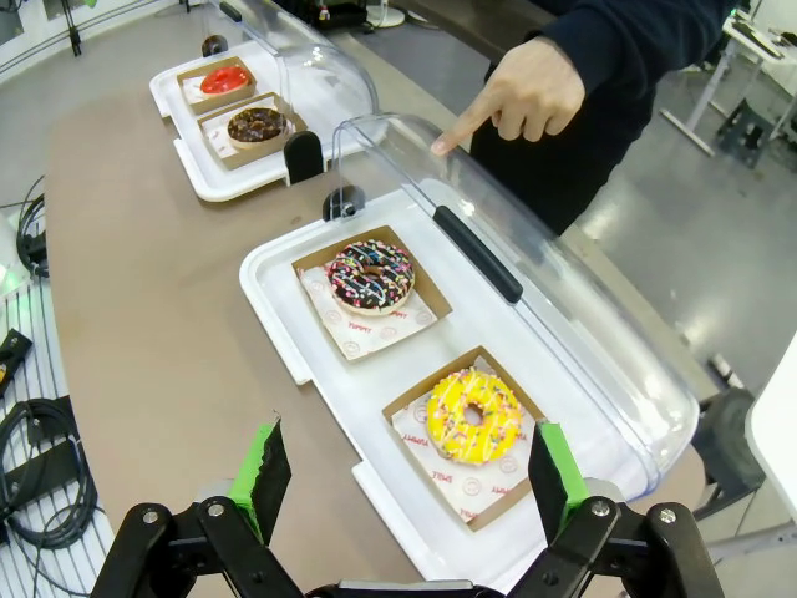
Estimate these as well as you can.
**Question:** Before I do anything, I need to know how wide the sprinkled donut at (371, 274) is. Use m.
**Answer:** It's about 0.095 m across.

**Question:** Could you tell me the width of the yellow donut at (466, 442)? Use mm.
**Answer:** I'd put it at 92 mm.

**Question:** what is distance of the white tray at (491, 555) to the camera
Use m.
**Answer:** The camera is 0.369 m from the white tray at (491, 555).

